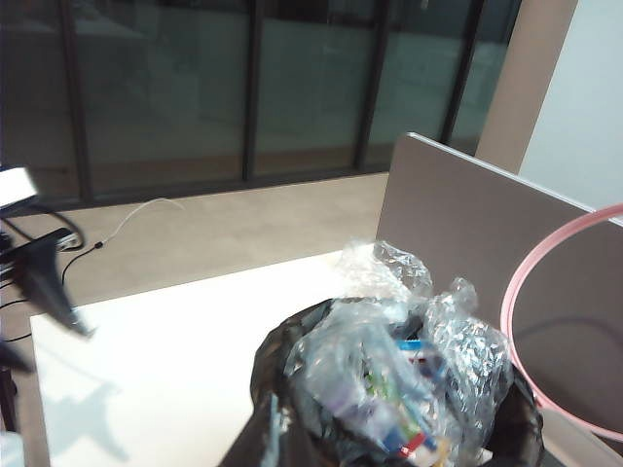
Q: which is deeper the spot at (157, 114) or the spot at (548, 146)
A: the spot at (157, 114)
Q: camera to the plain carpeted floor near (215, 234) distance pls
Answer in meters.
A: 2.62 m
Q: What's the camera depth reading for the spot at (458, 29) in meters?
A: 3.70 m
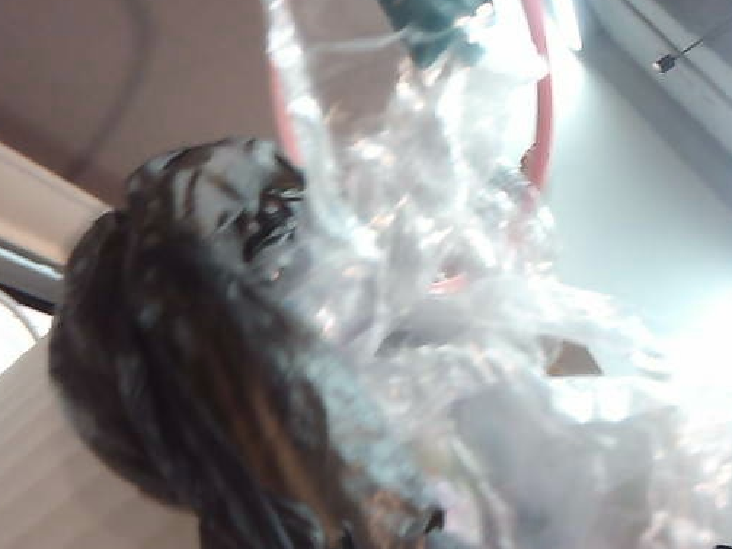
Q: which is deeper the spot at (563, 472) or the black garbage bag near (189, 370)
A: the spot at (563, 472)
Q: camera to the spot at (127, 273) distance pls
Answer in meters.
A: 0.16 m
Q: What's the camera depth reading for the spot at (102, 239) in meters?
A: 0.17 m
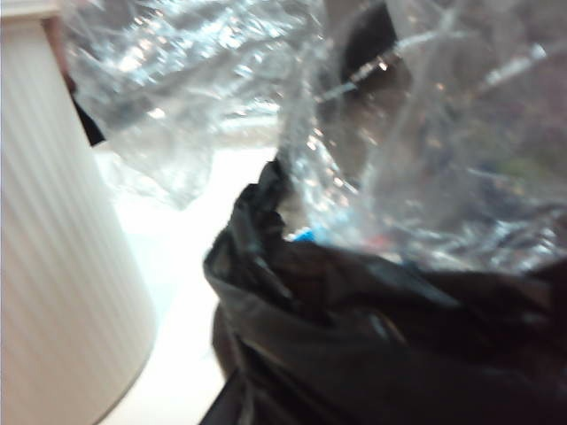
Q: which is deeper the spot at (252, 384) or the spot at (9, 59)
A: the spot at (9, 59)
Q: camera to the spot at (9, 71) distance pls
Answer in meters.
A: 0.19 m
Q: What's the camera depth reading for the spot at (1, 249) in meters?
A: 0.20 m
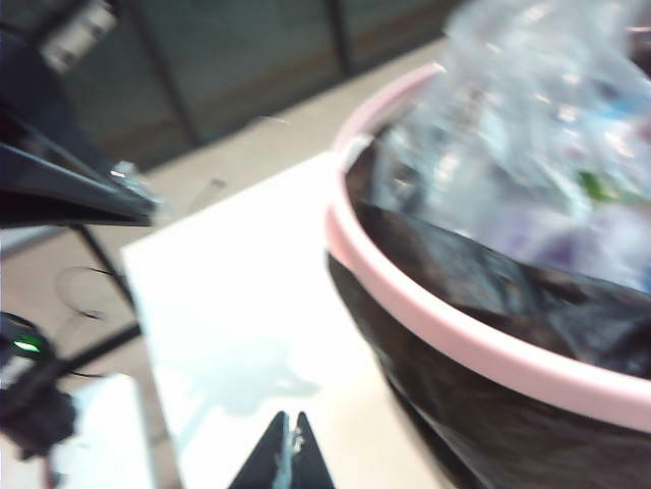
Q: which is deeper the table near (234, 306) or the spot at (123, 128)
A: the spot at (123, 128)
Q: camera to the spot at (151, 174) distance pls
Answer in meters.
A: 2.64 m
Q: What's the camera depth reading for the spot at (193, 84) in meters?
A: 2.65 m
